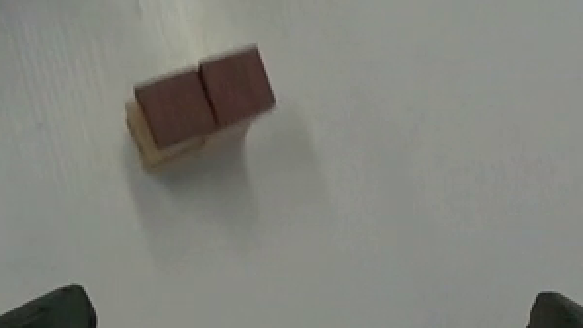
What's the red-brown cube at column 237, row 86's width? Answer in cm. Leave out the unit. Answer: 2.9
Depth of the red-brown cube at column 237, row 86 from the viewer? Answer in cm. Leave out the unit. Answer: 35.9
